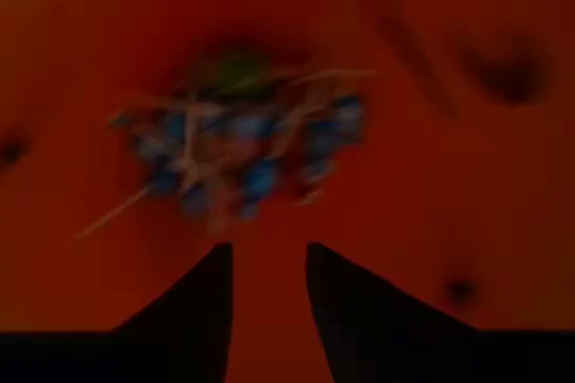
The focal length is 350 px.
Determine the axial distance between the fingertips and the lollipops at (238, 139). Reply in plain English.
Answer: Looking down the gripper's axis, the fingertips are behind the lollipops at (238, 139) by 0.092 metres.
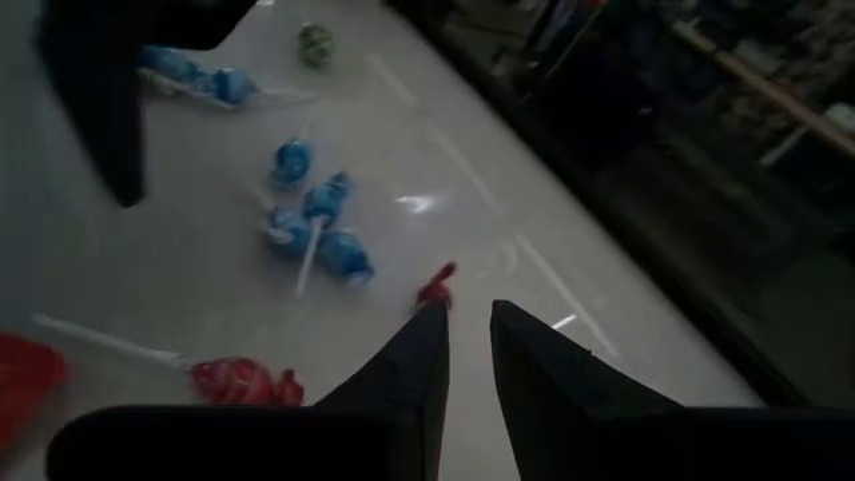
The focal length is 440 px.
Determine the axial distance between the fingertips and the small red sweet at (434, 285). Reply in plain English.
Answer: Looking down the gripper's axis, the fingertips are behind the small red sweet at (434, 285) by 0.109 metres.
